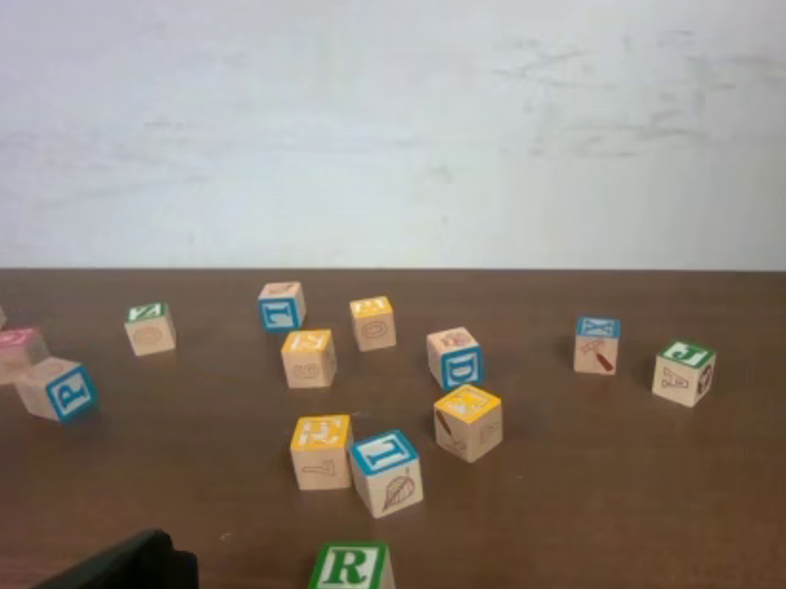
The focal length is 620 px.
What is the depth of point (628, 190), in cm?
58.7
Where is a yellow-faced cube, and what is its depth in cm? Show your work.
Pixel: (467, 412)
Opposite edges: (468, 385), (468, 461)
Size in pixels = 461 - 385 = 76 px
Actual size: about 4.7 cm
Depth = focal length * actual size / size in pixels = 620 * 4.7 / 76 = 38.3 cm
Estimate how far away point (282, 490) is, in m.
0.358
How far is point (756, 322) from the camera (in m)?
0.525
